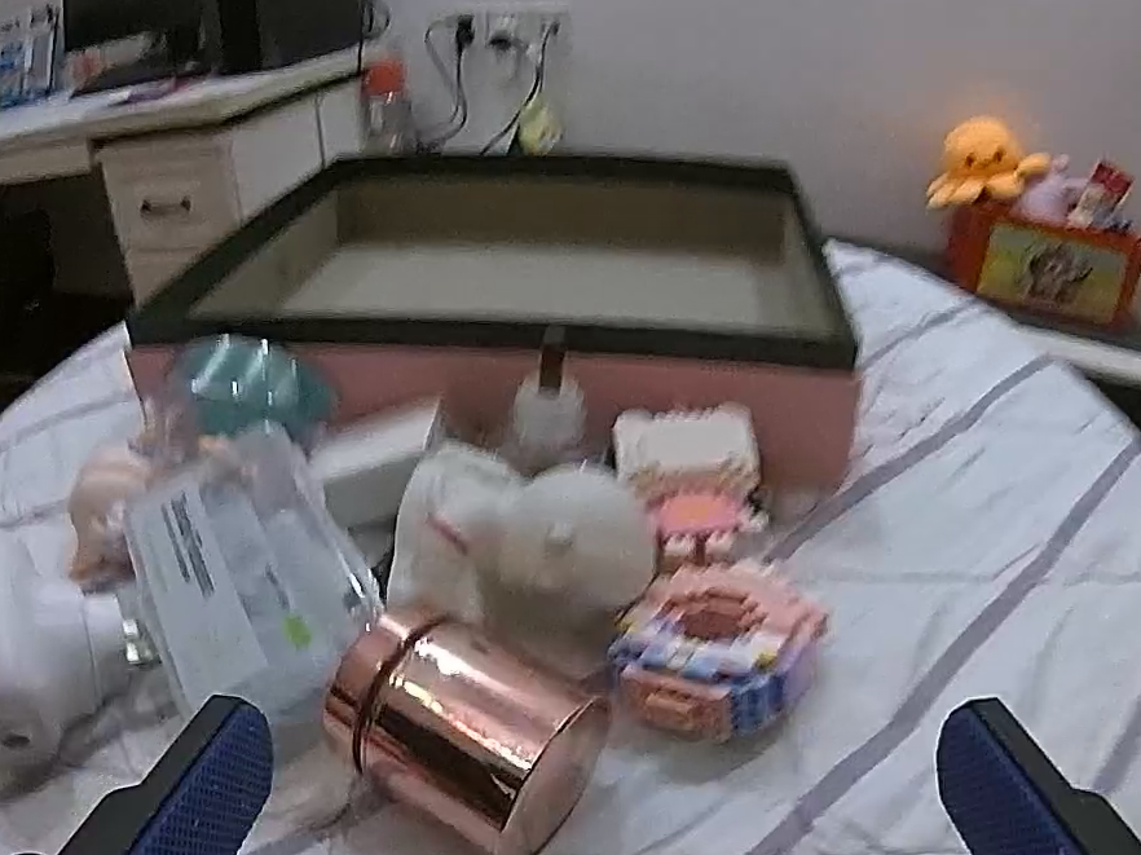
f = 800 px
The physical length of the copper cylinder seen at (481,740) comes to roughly sixty-one millimetres.
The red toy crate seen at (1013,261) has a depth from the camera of one thousand one hundred twenty-six millimetres.
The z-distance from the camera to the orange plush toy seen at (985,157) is one thousand eighty-five millimetres.
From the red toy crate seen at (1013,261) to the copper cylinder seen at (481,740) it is one thousand two hundred fifty-seven millimetres.
